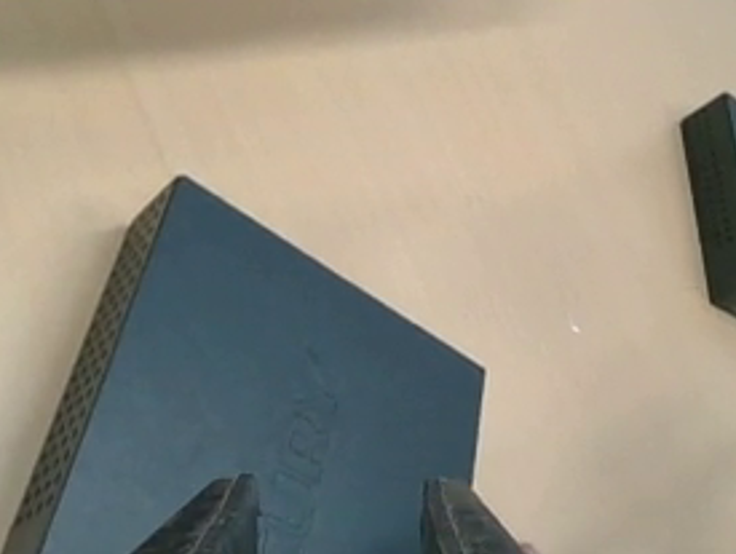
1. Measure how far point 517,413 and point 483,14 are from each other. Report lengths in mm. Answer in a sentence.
It comes to 170 millimeters.
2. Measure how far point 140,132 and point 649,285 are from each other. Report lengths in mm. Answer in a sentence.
It comes to 217 millimeters.
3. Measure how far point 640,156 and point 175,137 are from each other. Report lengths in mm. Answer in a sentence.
It comes to 234 millimeters.
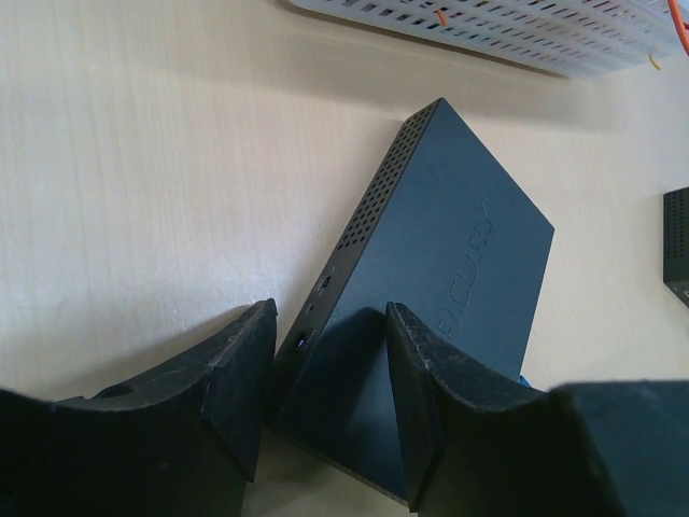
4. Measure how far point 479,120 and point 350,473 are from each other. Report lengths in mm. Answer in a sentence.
It comes to 206 millimeters.
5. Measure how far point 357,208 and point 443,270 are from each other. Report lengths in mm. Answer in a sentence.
It comes to 45 millimeters.
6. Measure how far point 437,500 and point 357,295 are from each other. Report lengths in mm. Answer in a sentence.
It comes to 79 millimeters.
